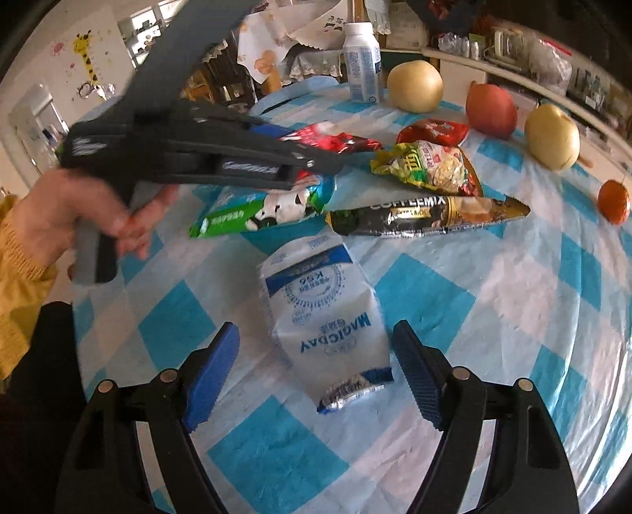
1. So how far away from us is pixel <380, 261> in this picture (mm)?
148
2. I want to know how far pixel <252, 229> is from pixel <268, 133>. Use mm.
76
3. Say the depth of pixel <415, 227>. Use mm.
151
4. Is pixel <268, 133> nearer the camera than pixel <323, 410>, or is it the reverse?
pixel <323, 410>
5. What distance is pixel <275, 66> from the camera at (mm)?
1014
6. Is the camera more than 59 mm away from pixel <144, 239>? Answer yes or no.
Yes
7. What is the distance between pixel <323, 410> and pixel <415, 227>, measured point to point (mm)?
122
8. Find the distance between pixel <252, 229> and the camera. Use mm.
169
